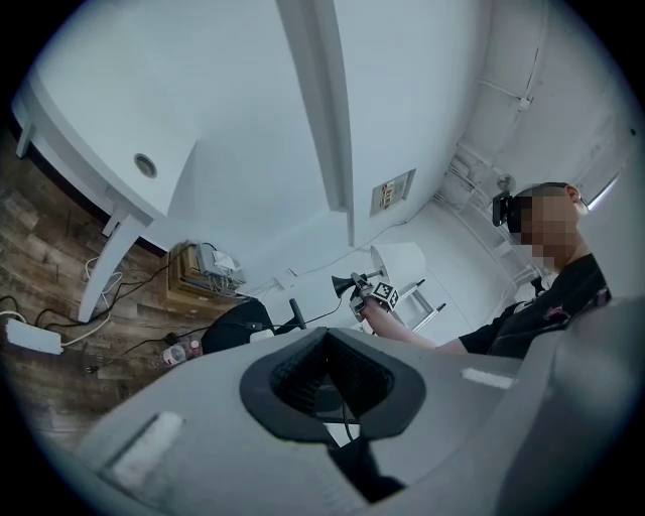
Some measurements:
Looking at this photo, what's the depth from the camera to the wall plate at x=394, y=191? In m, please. The wall plate at x=394, y=191 sits about 1.42 metres away.
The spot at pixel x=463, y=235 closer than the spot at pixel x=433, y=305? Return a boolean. false
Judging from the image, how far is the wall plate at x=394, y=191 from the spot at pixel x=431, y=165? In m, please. They're about 0.55 metres apart.
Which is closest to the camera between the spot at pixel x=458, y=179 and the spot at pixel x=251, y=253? The spot at pixel x=251, y=253 is closest.
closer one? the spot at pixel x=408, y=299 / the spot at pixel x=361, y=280 The spot at pixel x=361, y=280 is the nearer one.
